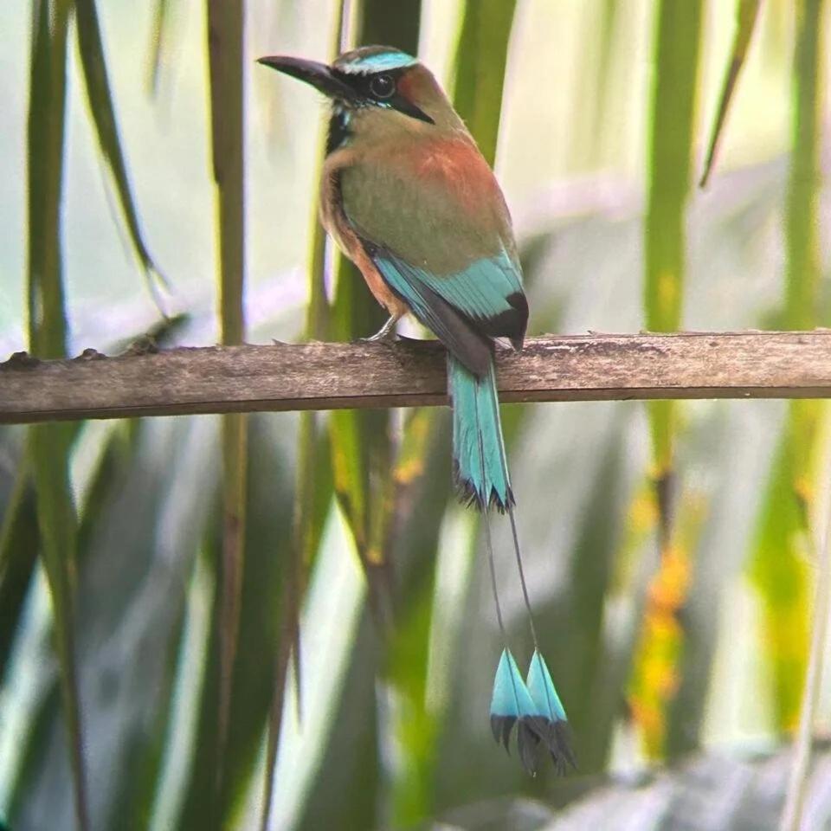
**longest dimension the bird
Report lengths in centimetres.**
31.0 centimeters

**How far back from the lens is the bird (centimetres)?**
67.5 centimeters

